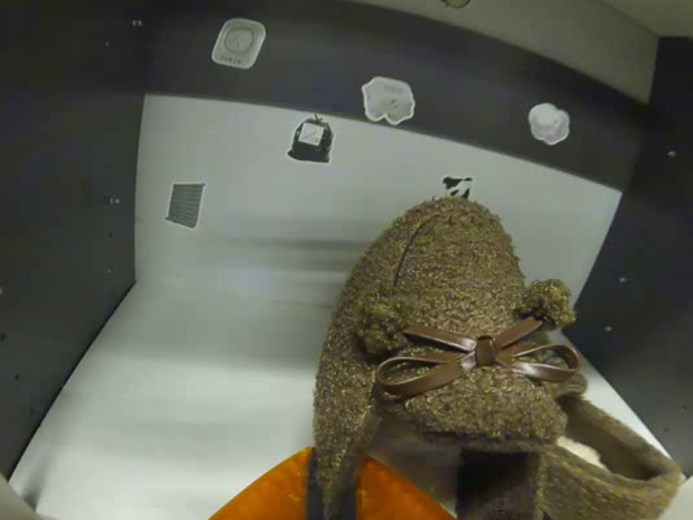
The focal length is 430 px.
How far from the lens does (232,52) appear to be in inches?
11.85

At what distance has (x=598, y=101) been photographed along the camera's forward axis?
0.338 meters

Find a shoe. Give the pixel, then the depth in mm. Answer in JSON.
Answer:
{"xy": [456, 346], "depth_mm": 142}

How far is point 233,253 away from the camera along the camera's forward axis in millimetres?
385

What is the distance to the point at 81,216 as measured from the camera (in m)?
0.235

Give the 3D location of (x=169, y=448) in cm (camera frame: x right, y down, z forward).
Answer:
(-10.9, 13.2, 21.7)

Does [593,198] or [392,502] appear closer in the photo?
[392,502]

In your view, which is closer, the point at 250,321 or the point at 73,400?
the point at 73,400

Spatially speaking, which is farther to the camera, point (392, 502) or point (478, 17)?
point (478, 17)

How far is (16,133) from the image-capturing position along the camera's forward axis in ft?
0.454

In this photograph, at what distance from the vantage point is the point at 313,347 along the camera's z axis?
0.350 m

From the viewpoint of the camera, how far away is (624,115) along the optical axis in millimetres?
345

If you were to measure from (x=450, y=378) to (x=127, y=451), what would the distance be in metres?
0.200

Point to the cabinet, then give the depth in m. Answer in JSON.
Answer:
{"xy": [229, 386], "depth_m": 0.285}

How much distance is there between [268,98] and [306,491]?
12.69 inches

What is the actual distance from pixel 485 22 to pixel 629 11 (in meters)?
0.192

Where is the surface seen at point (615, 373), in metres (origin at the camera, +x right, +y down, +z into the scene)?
(0.285, 0.132, 0.358)

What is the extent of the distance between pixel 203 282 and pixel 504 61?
37.4 cm

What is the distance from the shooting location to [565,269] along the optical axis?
42.3 cm
